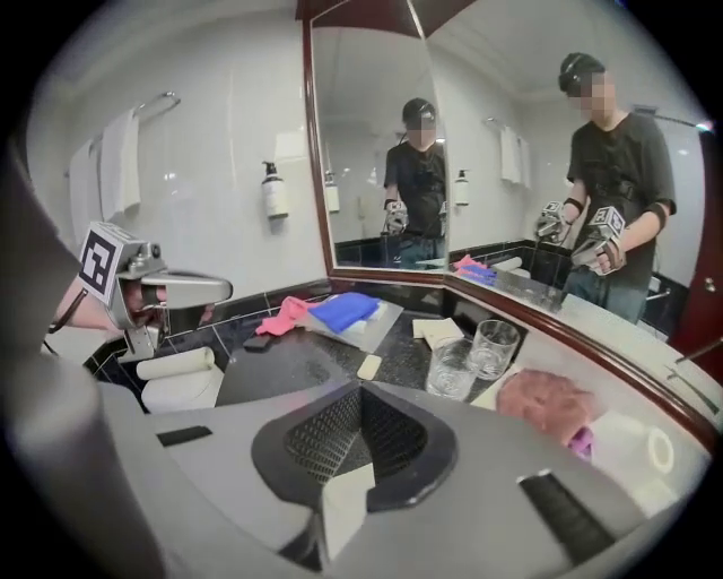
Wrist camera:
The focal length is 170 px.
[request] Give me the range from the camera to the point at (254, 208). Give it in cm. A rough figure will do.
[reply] 44 cm, roughly.
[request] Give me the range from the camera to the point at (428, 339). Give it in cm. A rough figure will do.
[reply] 38 cm, roughly.
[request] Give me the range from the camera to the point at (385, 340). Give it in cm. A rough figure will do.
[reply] 41 cm, roughly.
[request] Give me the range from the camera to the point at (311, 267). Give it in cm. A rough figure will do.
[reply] 58 cm, roughly.
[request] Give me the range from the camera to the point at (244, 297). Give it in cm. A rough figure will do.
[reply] 52 cm, roughly.
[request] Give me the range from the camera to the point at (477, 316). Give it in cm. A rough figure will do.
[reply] 35 cm, roughly.
